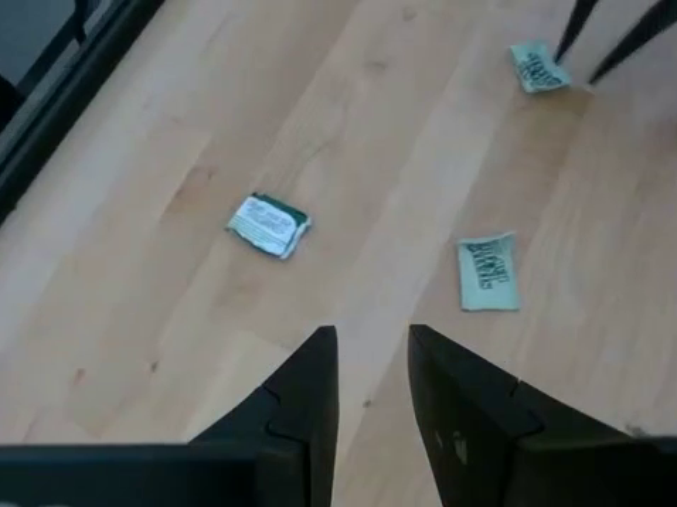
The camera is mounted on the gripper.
Question: If the pale green paper packet located at (485, 254) slid steadily rightward across the picture while the pale green Stevia packet located at (268, 221) stayed put, would their side-to-side gap shrink at first?
Answer: no

Question: If a flashlight at the pale green Stevia packet located at (268, 221) were aimed straight at the pale green paper packet located at (485, 254), which way across the photo would its beam point, left or right?
Answer: right

